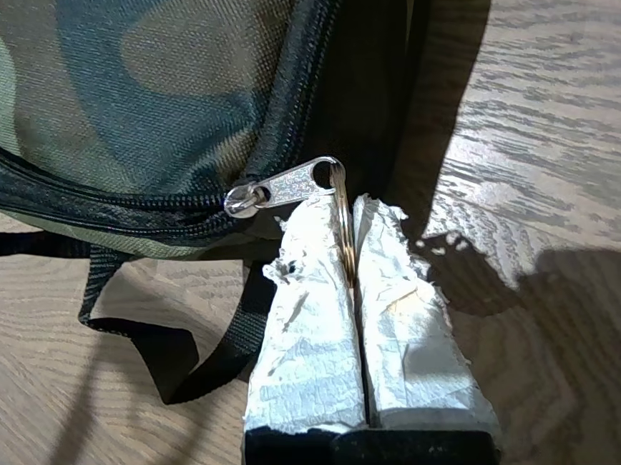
### Distance, the point at (486, 254) to the point at (391, 347), in centimetres? Just the number.
21.5

### depth from camera for the point at (300, 18)
In centimetres, please. Just the number.
14.2

### Find which of the point at (185, 231) and the point at (391, 347) lies farther from the camera.
point at (185, 231)

### Is the point at (134, 287) nearer to the camera than the point at (418, 393), or the other way round?
point at (418, 393)

